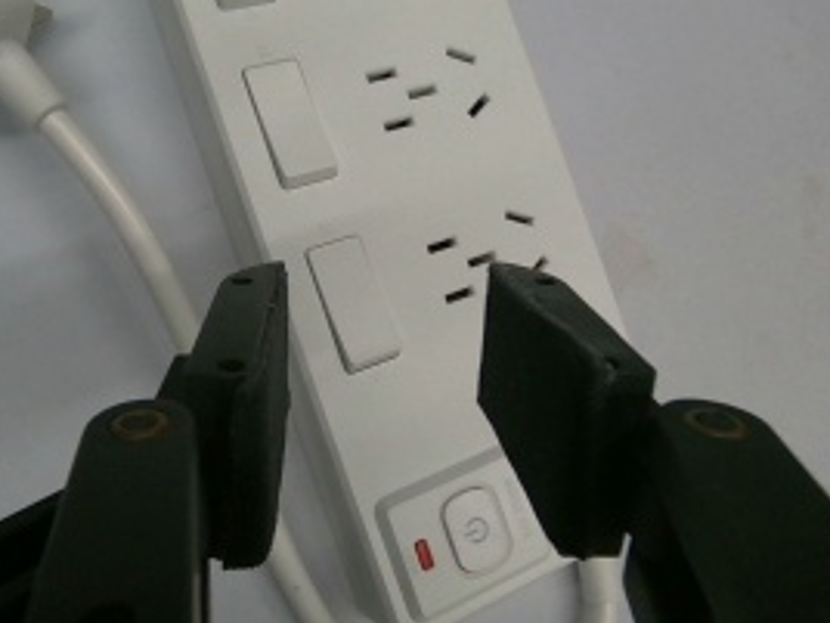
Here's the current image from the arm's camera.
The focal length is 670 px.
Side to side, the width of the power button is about 1.3 cm.
